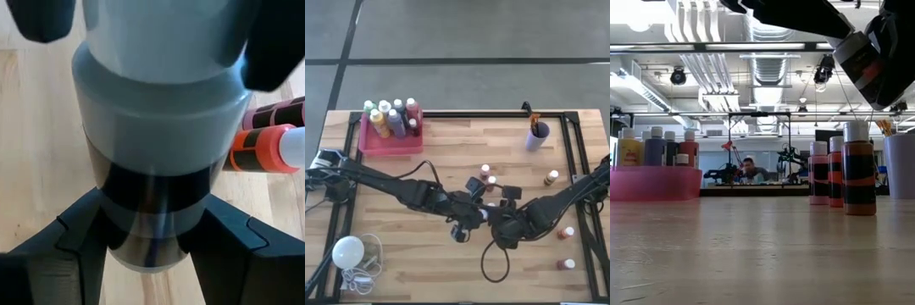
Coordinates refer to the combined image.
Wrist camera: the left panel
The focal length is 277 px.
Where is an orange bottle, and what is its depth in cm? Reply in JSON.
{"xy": [284, 148], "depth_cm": 17.4}
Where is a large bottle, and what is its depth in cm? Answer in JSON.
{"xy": [156, 145], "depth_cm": 4.7}
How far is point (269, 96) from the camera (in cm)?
27.9
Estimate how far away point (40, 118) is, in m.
0.207
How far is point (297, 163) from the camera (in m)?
0.170
